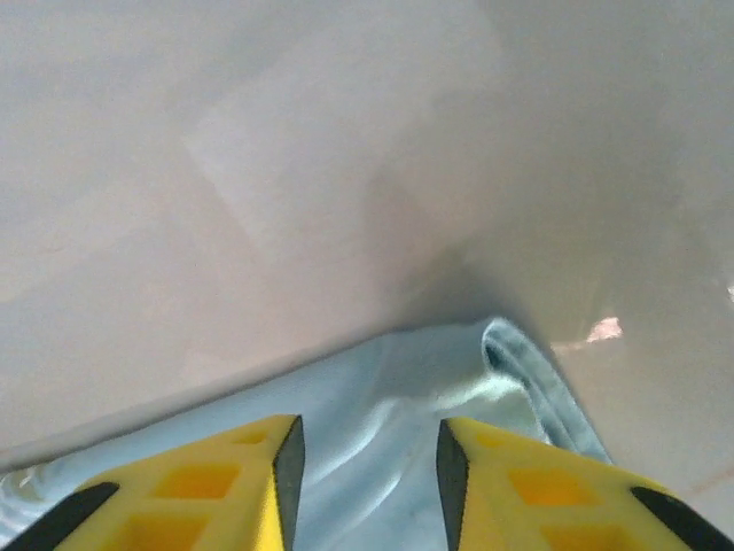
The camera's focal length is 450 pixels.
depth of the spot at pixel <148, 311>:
13.6 cm
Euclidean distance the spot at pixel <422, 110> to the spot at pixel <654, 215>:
4.4 cm
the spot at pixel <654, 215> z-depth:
7.6 cm
